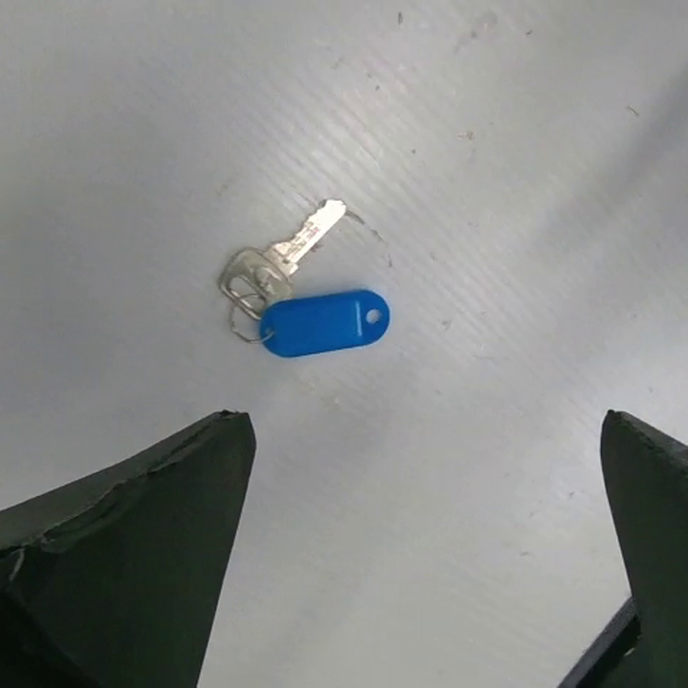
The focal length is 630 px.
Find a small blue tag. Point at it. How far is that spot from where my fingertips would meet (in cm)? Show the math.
Where the fingertips would meet: pixel (423, 426), depth ≈ 14.9 cm
Small blue tag: pixel (338, 321), depth ≈ 21.9 cm
Forward = object depth - fingertip depth = 21.9 - 14.9 = 7.0 cm
Right of the fingertips ≈ -3.0 cm
Down from the fingertips ≈ -2.8 cm
Distance = √(forward² + right² + down²) = √(7.0² + (-3.0)² + (-2.8)²) = 8.1 cm
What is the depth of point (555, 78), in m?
0.23
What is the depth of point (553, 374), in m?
0.26
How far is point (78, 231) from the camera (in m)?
0.19
